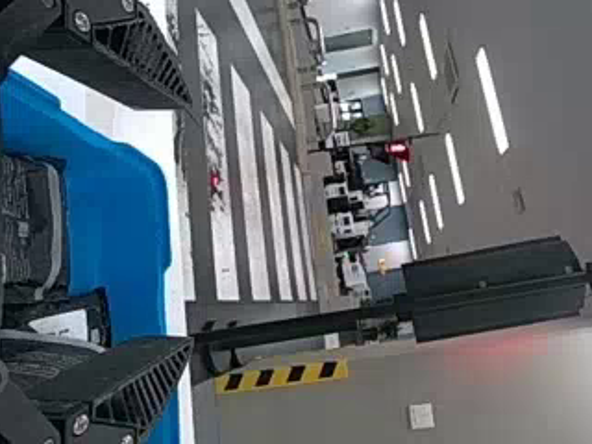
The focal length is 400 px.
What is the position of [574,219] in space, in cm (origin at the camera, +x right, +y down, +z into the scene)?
(229.0, -2.2, 306.3)

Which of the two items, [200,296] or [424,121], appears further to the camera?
[424,121]

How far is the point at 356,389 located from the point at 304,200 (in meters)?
4.89

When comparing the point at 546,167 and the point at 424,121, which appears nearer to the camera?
the point at 546,167

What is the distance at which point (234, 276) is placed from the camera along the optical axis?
3088 mm

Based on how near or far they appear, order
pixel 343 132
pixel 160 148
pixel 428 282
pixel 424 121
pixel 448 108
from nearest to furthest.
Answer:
pixel 160 148, pixel 428 282, pixel 448 108, pixel 424 121, pixel 343 132

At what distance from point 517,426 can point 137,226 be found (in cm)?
236.6

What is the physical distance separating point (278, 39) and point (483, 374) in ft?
21.69

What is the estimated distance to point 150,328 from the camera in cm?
44.7

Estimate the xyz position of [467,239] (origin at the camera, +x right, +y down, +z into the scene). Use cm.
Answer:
(288.6, 29.7, 650.0)

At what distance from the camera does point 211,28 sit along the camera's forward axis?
139.59 inches

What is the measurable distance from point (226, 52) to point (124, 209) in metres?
3.74

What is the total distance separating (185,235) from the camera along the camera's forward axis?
2.42 meters

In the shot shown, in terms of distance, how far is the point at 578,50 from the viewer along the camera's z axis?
2688mm

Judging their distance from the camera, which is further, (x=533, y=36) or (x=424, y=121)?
(x=424, y=121)

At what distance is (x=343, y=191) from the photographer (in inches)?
375.81

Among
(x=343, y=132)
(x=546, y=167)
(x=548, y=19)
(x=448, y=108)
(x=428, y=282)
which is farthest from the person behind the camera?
(x=343, y=132)

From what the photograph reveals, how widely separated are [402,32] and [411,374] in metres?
6.99

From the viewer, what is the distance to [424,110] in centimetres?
764.6

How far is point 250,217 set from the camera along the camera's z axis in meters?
3.72

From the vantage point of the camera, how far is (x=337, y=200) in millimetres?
9596

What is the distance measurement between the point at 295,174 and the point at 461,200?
2808mm

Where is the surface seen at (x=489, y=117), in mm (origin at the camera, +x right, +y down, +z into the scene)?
(2350, -1274, 4641)
